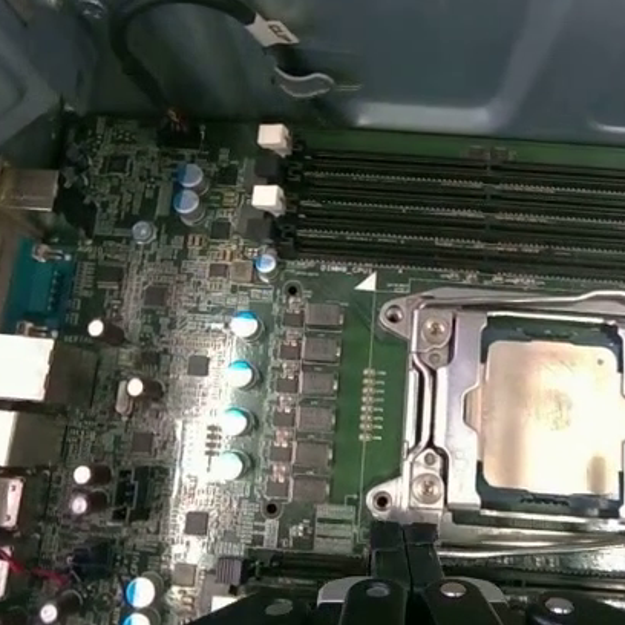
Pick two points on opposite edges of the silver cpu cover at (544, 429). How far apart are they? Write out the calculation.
Physical size ≈ 7.4 cm
Edge pixels: (542, 545), (547, 296)
Size in pixels = √((547 − 542)² + (545 − 296)²) = 249 px
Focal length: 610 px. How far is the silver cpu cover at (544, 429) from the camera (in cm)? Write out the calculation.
Depth = focal length × physical size ÷ size in pixels = 610 × 7.4 ÷ 249 = 18.1 cm
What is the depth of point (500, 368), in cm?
17.9
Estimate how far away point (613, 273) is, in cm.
19.0
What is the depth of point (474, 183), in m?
0.196
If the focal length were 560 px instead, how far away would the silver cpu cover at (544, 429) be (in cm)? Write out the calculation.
Depth = focal length × physical size ÷ size in pixels = 560 × 7.4 ÷ 249 = 16.6 cm
